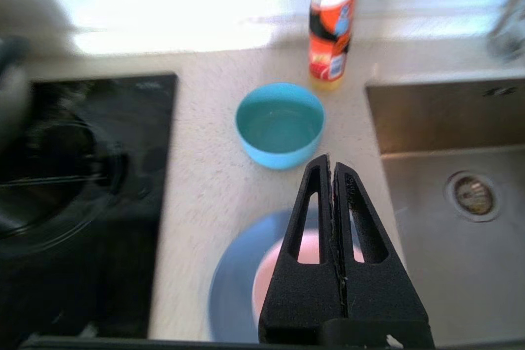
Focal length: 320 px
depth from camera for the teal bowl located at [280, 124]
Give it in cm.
44.6 centimetres
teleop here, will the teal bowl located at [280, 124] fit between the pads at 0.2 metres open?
yes
